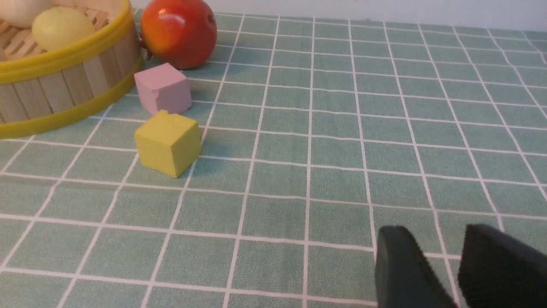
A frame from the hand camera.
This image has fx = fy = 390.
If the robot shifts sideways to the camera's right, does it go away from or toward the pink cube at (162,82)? Away from.
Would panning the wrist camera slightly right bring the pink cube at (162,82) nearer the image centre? No.
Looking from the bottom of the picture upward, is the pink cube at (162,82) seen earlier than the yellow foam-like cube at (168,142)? No.
